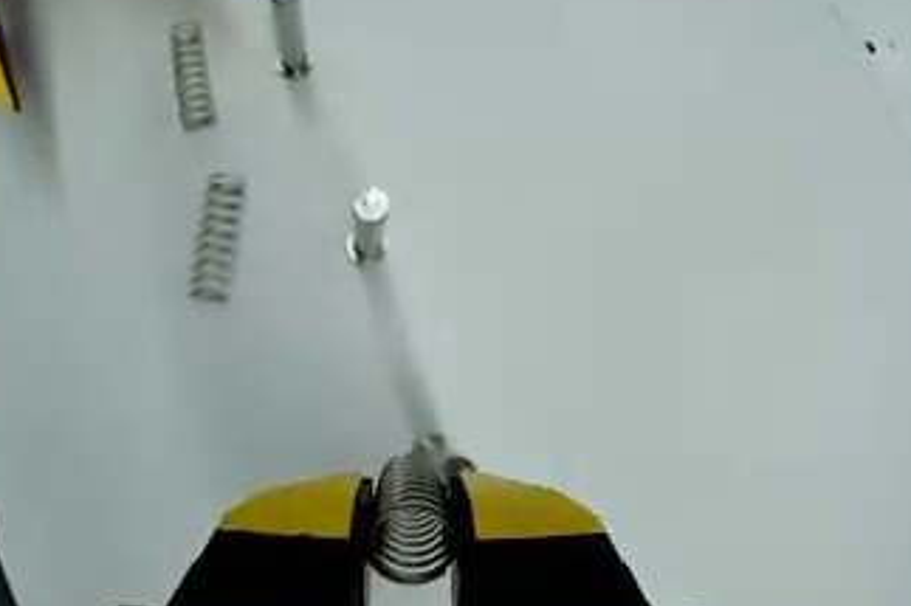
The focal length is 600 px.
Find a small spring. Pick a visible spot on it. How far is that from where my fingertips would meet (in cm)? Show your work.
Where the fingertips would meet: pixel (404, 495), depth ≈ 12.5 cm
Small spring: pixel (218, 221), depth ≈ 24.7 cm
Ahead = object depth - fingertip depth = 24.7 - 12.5 = 12.2 cm
Right of the fingertips ≈ -7.5 cm
Down from the fingertips ≈ -6.2 cm
Straight-line distance = √(ahead² + right² + down²) = √(12.2² + (-7.5)² + (-6.2)²) = 15.6 cm
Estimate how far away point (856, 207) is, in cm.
27.1
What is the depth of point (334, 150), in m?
0.259
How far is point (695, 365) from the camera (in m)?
0.239
